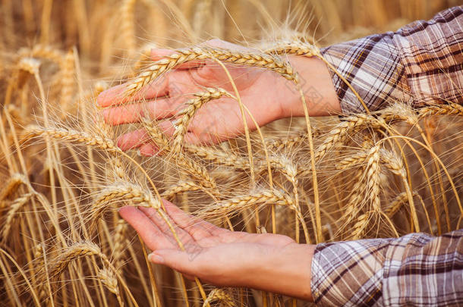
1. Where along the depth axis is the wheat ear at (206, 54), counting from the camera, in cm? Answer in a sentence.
The wheat ear at (206, 54) sits about 47.2 centimeters away.
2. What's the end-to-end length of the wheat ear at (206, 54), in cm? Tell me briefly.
Somewhere around 13.5 centimeters.
